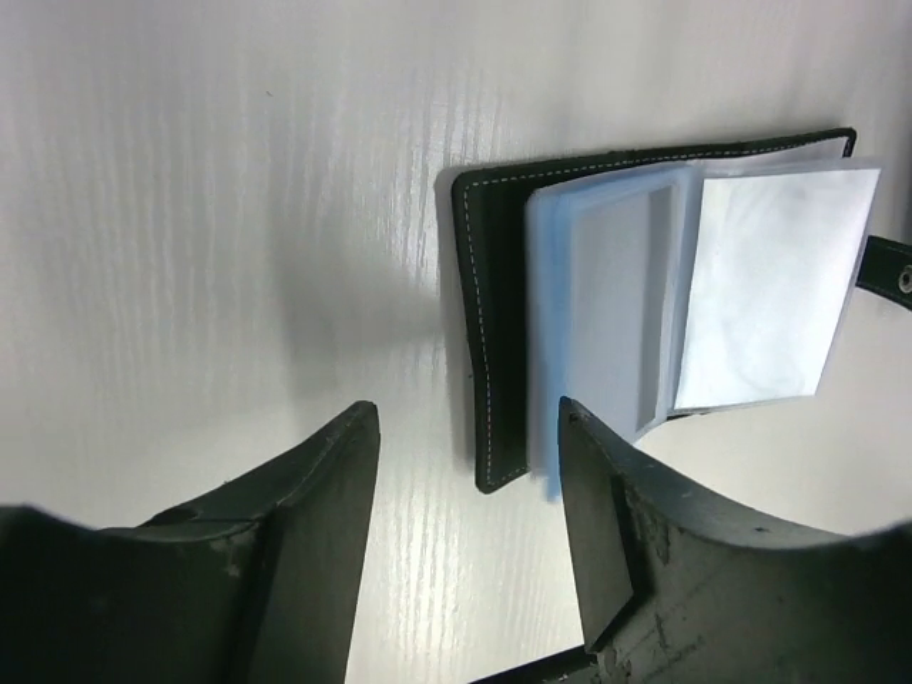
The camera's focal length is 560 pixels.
**Question:** Teleop check — nudging the hand 0.8 inches forward, would it still be short of the card holder at pixel 489,195? Return a boolean.
**Answer:** True

**Question:** Check whether the end effector's approach axis comes within 0.8 inches of the card holder at pixel 489,195. Return a boolean.
**Answer:** False

